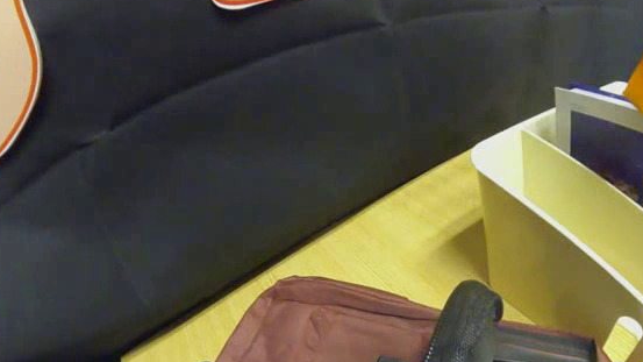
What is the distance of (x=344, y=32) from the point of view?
415 mm

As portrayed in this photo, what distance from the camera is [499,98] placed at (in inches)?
23.54

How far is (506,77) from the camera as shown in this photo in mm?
577

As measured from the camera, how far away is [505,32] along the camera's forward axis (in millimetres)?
518

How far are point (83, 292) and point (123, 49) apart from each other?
0.34 meters

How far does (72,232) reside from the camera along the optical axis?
0.37 metres

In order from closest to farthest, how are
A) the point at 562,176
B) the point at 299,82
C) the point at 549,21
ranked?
the point at 562,176 < the point at 299,82 < the point at 549,21

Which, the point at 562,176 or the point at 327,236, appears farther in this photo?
the point at 327,236

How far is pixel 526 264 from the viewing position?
321 mm

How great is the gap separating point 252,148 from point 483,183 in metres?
0.26

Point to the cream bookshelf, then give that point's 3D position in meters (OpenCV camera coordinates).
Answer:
(559,249), at (0.198, 0.054, 0.260)

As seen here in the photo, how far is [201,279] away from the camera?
49.2cm

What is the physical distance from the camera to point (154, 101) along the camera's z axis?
359mm

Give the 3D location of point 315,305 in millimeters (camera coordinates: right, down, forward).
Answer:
(-7, 137, 344)

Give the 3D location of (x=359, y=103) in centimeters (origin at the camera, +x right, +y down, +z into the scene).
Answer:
(4.7, -11.8, 48.1)

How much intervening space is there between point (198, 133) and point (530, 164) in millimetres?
364

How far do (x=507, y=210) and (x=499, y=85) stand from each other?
37.7 centimetres

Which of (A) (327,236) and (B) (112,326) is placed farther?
(A) (327,236)
